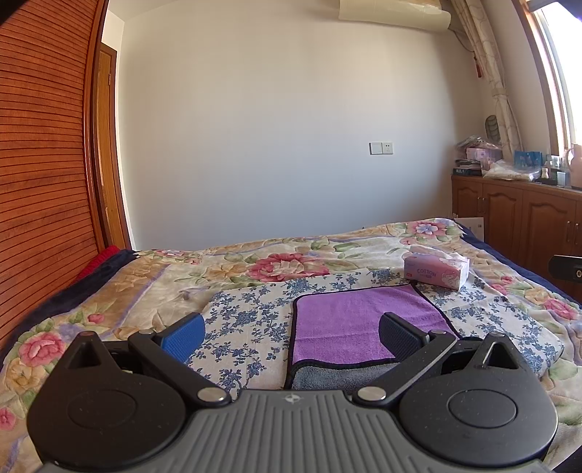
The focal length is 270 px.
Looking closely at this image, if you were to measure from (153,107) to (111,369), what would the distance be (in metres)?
2.18

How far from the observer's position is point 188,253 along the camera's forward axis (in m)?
1.13

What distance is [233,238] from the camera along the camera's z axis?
195.7 centimetres

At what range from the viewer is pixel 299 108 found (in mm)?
1693

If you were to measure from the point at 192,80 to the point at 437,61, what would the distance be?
6.299 ft

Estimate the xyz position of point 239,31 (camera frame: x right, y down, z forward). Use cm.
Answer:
(-40.0, -163.5, 147.8)

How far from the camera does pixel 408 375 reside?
0.07 m

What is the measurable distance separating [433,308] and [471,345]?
0.47 meters

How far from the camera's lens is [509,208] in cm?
121.9

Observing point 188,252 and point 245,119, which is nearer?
point 188,252

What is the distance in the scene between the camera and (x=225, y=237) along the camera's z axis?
195.4 cm

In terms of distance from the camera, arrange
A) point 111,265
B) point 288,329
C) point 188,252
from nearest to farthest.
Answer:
1. point 288,329
2. point 111,265
3. point 188,252

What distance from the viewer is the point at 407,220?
193.2cm

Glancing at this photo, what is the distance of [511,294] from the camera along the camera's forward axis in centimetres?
52.8

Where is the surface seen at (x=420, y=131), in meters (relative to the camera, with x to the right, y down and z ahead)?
(0.952, -0.909, 1.739)

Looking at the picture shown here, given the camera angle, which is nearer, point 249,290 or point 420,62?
point 249,290

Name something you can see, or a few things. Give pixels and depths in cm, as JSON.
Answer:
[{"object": "floral bedspread", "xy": [254, 265], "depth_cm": 96.5}, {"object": "purple towel", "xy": [349, 320], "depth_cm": 50.7}, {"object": "pink tissue box", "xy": [436, 271], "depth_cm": 59.2}, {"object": "grey underside", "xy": [338, 376], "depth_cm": 33.8}]

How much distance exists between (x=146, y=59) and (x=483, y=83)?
2.74 m
